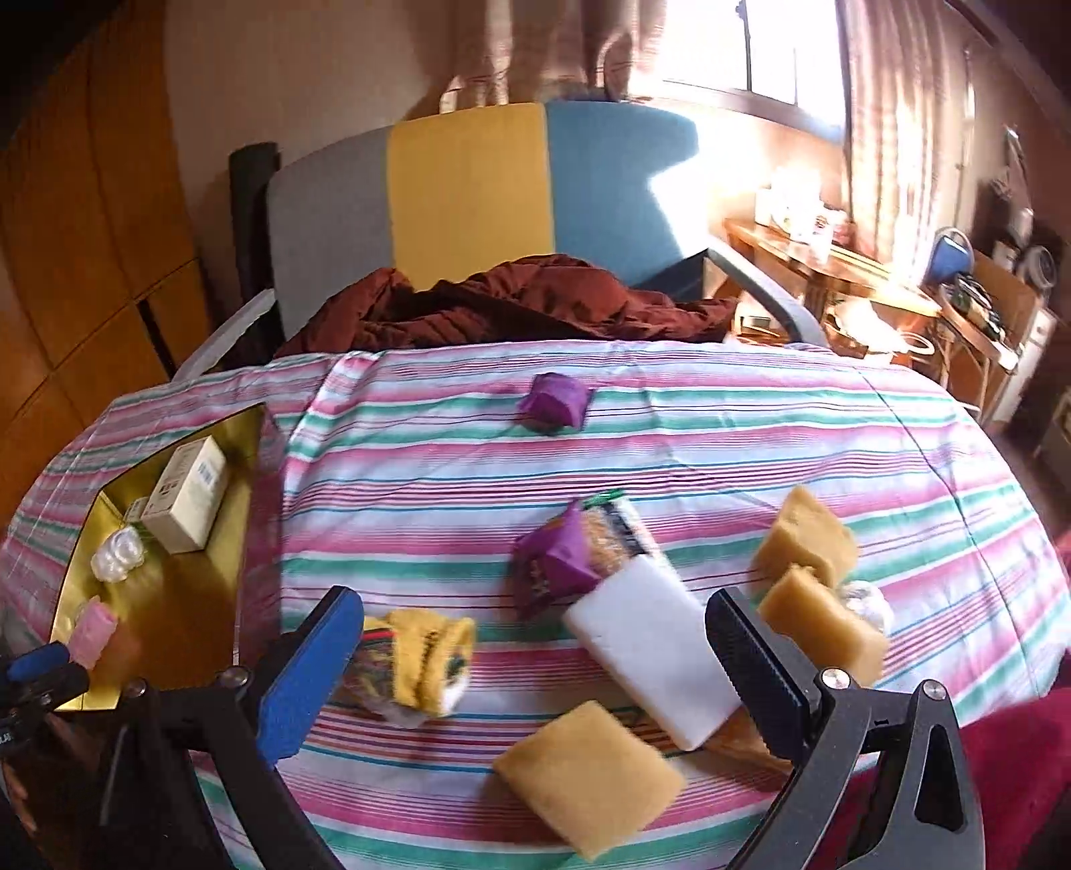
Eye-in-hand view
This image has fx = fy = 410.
How wide should I open the fingers to get around the small purple wrapper at (555, 403) (centimeters)? Digits only.
Answer:
5.1
Give an estimate of the distance between the tan sponge at (808, 536) and the striped cloth at (414, 475). (in centimeters) Digits only.
Answer:
28.9
